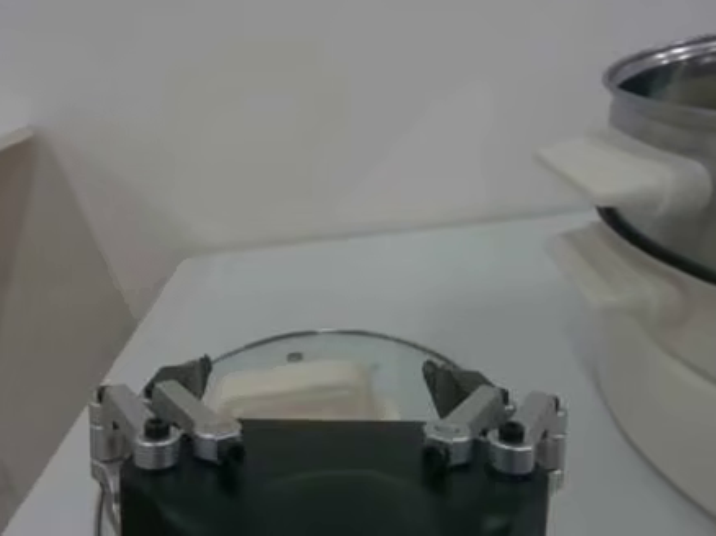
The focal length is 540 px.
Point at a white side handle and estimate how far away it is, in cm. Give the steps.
Position in the image: (628, 175)
Edges: (549, 147), (703, 205)
Span in pixels = √((703 − 549)² + (205 − 147)²) = 165 px
Actual span ≈ 7.8 cm
Distance = focal length × actual span ÷ span in pixels = 540 × 7.8 ÷ 165 = 25.5 cm
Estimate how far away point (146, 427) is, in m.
0.146
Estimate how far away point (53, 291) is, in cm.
78.0
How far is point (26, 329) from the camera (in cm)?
81.2
